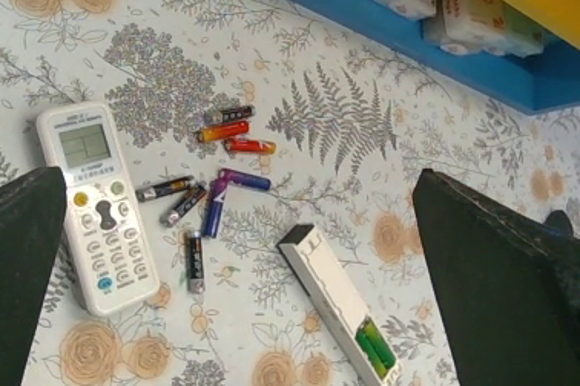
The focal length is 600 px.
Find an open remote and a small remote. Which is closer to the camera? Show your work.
Open remote: at (338, 310), depth ≈ 46.4 cm
Small remote: at (97, 227), depth ≈ 36.7 cm
Depths: 36.7 < 46.4
Closer: small remote
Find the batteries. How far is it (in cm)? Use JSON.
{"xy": [217, 199], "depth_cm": 43.7}
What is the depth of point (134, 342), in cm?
38.9
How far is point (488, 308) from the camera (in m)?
0.106
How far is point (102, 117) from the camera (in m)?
0.384
